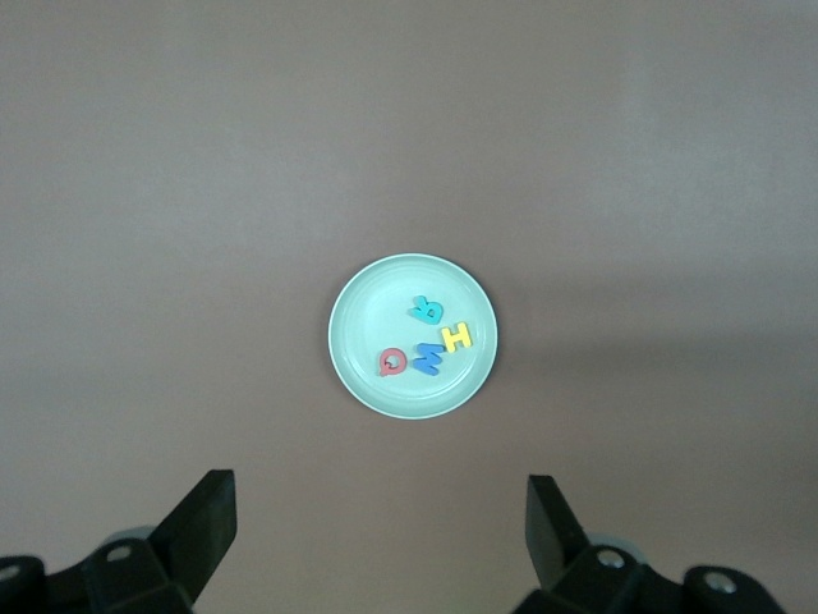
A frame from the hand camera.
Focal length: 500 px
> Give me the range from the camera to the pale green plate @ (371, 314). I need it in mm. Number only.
603
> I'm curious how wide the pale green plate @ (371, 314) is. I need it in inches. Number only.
7.9
